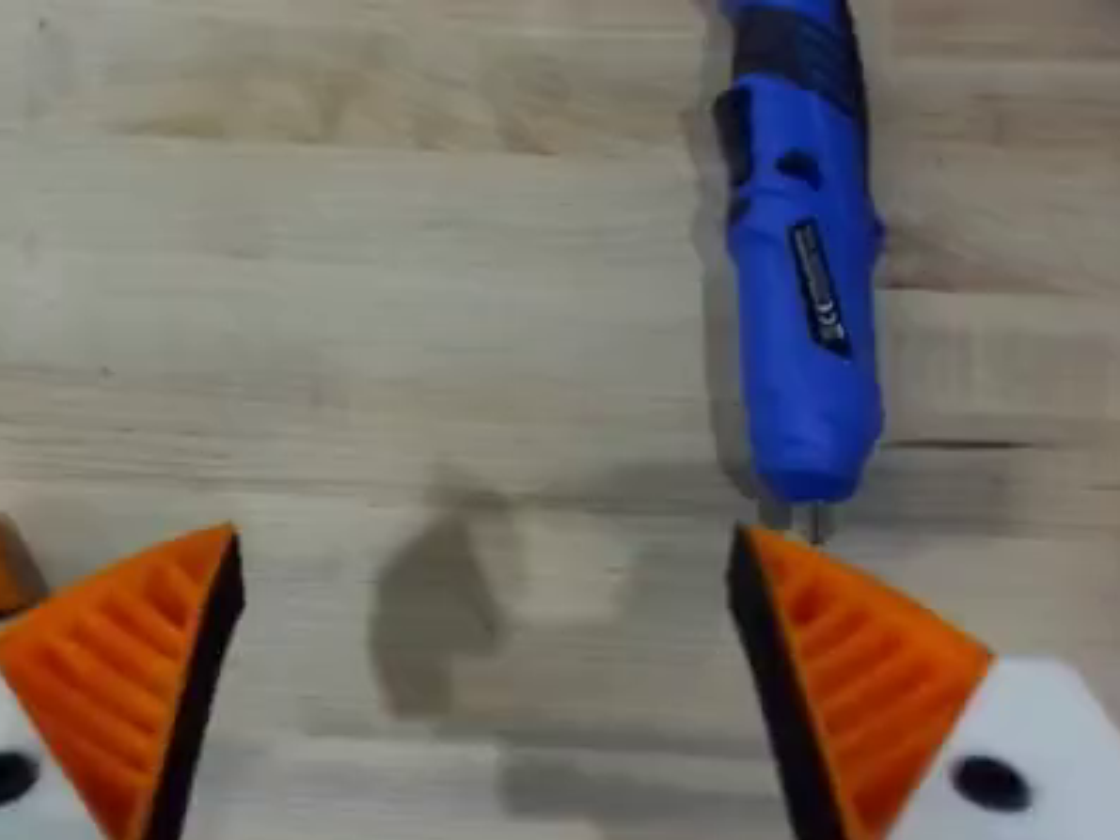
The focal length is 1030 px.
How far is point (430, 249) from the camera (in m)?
0.398
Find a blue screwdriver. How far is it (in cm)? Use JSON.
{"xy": [791, 114], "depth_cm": 36.0}
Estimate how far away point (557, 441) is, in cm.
39.3
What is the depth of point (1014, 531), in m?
0.387
